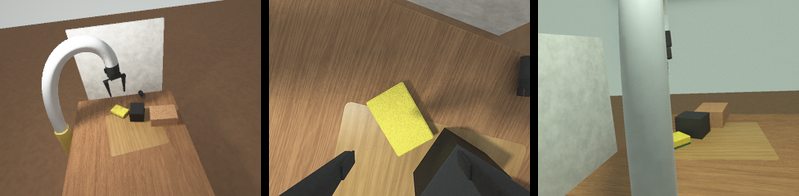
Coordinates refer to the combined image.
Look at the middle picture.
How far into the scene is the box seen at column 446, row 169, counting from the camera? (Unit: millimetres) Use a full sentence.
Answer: The distance between the lens and the box seen at column 446, row 169 is 218 mm.
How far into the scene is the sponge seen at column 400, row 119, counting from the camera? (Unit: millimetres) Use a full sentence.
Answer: The distance between the lens and the sponge seen at column 400, row 119 is 259 mm.
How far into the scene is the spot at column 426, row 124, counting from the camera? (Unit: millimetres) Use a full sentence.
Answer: The distance between the lens and the spot at column 426, row 124 is 260 mm.
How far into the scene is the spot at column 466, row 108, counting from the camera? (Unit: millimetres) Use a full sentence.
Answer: The distance between the lens and the spot at column 466, row 108 is 281 mm.
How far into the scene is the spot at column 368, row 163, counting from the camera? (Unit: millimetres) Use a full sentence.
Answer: The distance between the lens and the spot at column 368, row 163 is 299 mm.
